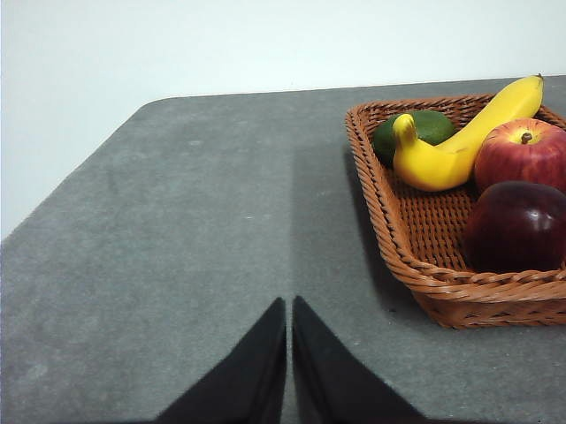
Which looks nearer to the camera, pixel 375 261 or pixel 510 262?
pixel 510 262

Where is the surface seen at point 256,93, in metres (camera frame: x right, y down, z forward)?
(-0.058, -0.212, 0.713)

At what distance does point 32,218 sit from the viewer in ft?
1.30

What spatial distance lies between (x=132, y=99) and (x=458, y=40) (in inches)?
22.32

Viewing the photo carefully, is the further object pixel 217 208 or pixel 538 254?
pixel 217 208

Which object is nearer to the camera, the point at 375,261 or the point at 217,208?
the point at 375,261

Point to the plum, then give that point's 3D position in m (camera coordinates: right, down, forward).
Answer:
(517, 225), at (0.137, 0.008, 0.242)

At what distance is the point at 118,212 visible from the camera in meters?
0.40

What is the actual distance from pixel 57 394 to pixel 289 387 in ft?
0.44

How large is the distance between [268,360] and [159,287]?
0.24 meters

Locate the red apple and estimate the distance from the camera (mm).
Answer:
(521, 152), 300 mm

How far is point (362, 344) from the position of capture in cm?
24.8

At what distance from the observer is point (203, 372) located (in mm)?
237

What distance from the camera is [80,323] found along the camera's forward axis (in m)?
0.28

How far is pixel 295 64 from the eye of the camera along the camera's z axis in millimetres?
686

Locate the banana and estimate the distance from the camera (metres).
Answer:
(461, 140), 0.357 metres

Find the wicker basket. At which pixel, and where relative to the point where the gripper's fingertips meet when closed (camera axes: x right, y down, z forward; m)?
[388,238], offset (0.058, -0.014, 0.116)

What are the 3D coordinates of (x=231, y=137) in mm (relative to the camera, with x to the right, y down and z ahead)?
(-80, -103, 547)

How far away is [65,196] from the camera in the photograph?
429 millimetres

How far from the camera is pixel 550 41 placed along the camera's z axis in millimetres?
664

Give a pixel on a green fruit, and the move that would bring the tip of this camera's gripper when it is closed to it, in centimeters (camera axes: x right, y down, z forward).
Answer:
[425, 128], offset (12.8, -11.0, 25.9)

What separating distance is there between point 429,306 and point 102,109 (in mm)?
686
